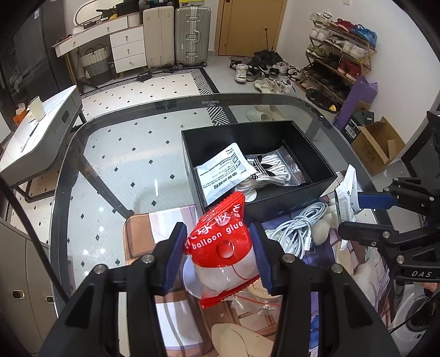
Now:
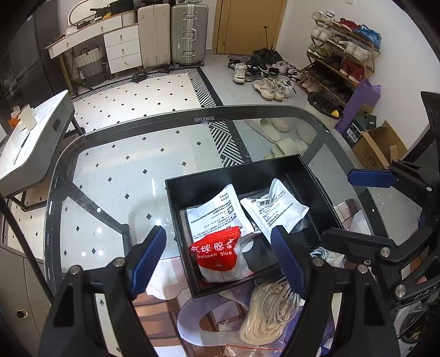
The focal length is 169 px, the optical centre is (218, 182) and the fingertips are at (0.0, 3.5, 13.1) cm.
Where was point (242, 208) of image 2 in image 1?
[245, 159]
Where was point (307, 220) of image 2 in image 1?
[305, 177]
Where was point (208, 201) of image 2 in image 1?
[215, 156]
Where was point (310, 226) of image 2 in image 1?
[307, 181]
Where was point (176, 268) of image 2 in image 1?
[185, 215]
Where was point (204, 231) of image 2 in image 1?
[212, 181]
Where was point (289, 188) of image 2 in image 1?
[287, 152]
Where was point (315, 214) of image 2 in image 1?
[310, 170]
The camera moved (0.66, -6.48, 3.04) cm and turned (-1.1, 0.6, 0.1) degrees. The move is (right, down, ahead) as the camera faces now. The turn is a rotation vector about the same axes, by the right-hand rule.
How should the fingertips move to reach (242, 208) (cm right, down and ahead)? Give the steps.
Same point in image 1: (245, 159)
Lens distortion: small
With the camera's turn undone = (245, 159) rotated by (1.1, -0.6, -0.1) degrees = (243, 156)
Parallax in y = 156 - 208 = -52 px
Pixels from centre = 156 - 182 = -26 px
Depth = (focal length × move down - pixels from centre × move ahead) / parallax = (169 × (-6.48) - (-26) × 3.04) / (-52) = (-1095.12 - (-79.04)) / (-52) = -1016.08 / (-52) = 19.5 cm
Right of the camera = (x - centre x) × depth / focal length = (242 - 218) × 19.5 / 169 = 2.8 cm
Down from the camera = (y - centre y) × depth / focal length = (208 - 182) × 19.5 / 169 = 3.0 cm
Offset = (right, down, depth) - fingertips = (2.8, 3.0, 19.5) - (0.0, 3.5, 13.1) = (2.8, -0.5, 6.4) cm
Is that point where the fingertips would close? no
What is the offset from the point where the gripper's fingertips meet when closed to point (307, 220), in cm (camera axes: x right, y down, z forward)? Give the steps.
Same point in image 1: (305, 177)
Lens distortion: too large to triangulate
Estimated depth ≈ 20.5 cm
Right of the camera ≈ 12.2 cm
Down from the camera ≈ 5.3 cm
Offset = (right, down, depth) - fingertips = (12.2, 5.3, 20.5) - (0.0, 3.5, 13.1) = (12.2, 1.8, 7.4) cm
Is that point where the fingertips would close? no
